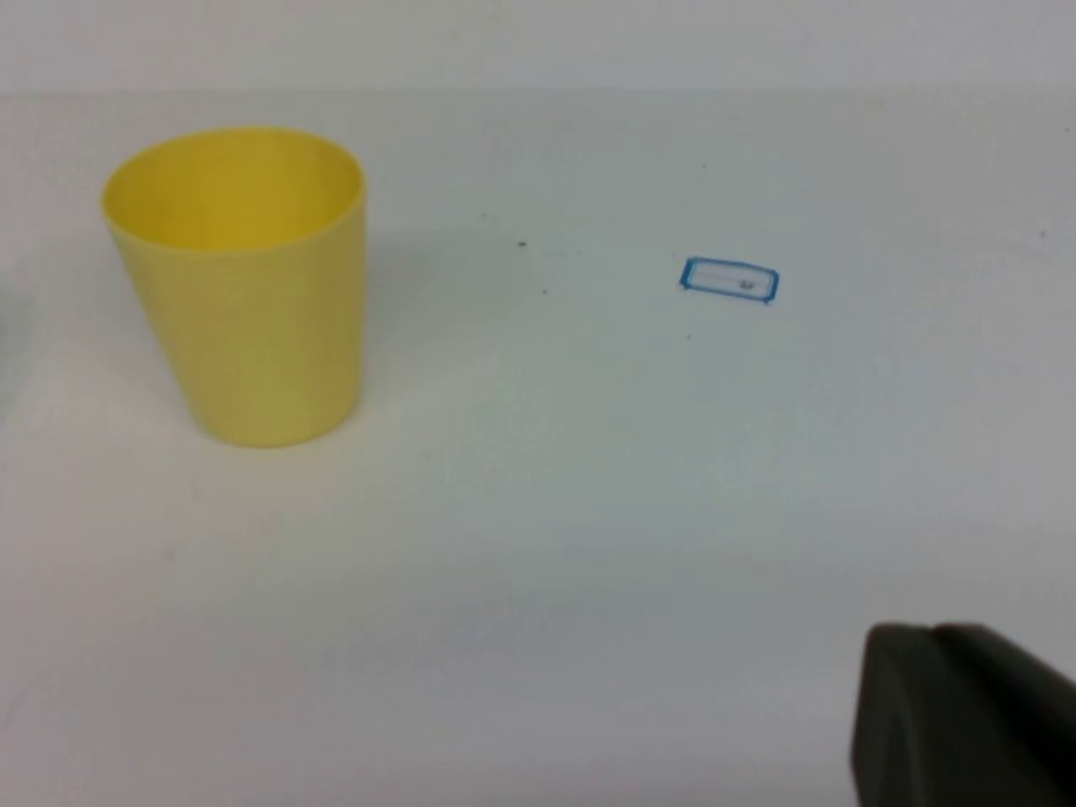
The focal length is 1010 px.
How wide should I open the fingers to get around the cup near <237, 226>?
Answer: Approx. 68mm.
